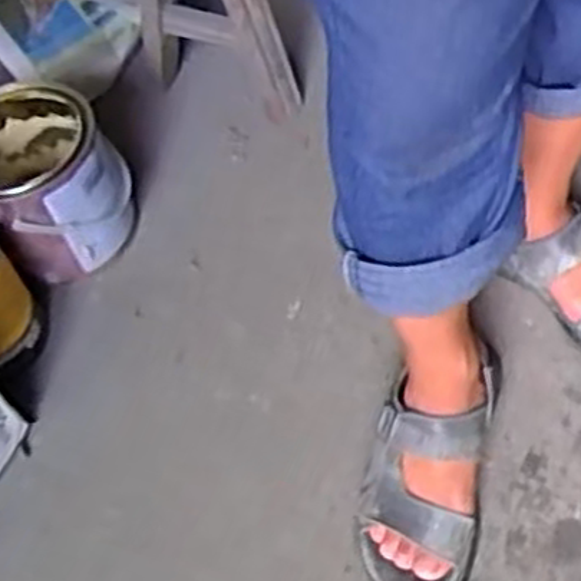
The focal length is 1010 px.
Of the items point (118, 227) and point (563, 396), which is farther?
point (118, 227)

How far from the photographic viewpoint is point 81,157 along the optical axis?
102.7cm

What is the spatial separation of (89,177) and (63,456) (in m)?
0.279

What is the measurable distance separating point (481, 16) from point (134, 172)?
0.692 meters

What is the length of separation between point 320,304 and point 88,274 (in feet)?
0.844

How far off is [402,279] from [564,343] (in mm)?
319

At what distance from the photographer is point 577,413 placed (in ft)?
3.057

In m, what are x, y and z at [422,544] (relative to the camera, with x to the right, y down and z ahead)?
(0.109, 0.209, 0.841)

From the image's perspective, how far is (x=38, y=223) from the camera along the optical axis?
3.384 feet

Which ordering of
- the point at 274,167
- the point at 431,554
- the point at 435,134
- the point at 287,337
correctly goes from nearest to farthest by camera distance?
the point at 435,134, the point at 431,554, the point at 287,337, the point at 274,167

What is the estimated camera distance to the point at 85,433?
3.309 feet

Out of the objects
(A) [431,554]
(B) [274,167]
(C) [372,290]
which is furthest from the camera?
(B) [274,167]

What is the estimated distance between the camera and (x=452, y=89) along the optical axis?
0.553 metres

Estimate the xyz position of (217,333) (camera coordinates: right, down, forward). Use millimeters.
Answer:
(-74, 43, 1042)

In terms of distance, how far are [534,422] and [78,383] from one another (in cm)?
45.3

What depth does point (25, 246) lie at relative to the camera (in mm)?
1054

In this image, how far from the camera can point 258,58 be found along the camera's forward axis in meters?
1.156

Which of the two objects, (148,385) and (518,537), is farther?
(148,385)

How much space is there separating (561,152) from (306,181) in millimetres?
355

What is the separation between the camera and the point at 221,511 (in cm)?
94.8

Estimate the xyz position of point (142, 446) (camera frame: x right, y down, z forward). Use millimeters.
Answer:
(-140, 148, 990)

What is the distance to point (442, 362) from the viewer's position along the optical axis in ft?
2.706
